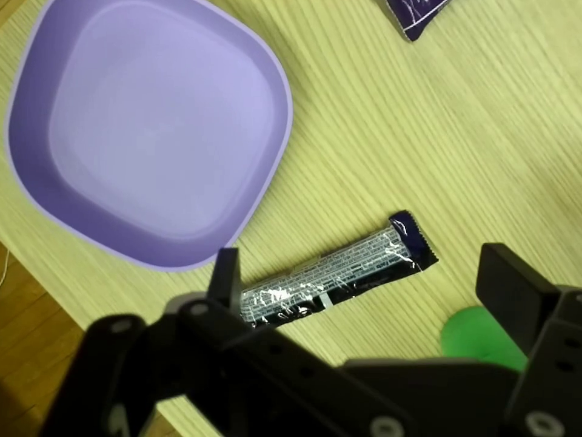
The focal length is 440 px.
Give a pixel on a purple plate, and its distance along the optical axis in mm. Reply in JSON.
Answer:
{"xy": [163, 133], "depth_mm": 323}

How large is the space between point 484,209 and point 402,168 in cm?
6.6

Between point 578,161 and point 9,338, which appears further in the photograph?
point 9,338

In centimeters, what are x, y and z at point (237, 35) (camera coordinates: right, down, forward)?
(-3.4, -11.8, 28.3)

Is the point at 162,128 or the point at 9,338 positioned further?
the point at 9,338

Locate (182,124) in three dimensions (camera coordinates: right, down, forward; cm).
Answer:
(-7.9, -6.9, 32.1)

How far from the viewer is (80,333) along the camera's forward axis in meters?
1.219

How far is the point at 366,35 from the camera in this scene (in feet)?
0.981

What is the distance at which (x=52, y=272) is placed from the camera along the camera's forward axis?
36.0cm

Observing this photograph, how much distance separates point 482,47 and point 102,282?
33.3 cm

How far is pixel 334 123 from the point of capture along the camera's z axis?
0.315m

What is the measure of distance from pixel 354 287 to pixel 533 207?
139mm

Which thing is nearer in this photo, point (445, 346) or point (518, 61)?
point (518, 61)

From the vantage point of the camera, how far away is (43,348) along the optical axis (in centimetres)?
123.5

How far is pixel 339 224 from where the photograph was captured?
33.3 cm

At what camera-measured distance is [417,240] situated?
0.321 meters

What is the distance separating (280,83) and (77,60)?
151 millimetres

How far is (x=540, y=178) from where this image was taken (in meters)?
0.315
